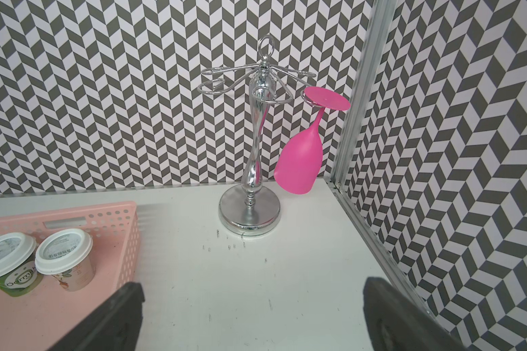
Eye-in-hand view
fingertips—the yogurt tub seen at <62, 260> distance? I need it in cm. 36.8 cm
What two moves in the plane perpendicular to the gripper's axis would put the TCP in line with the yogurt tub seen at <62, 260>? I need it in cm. left: 26.5 cm; down: 18.9 cm
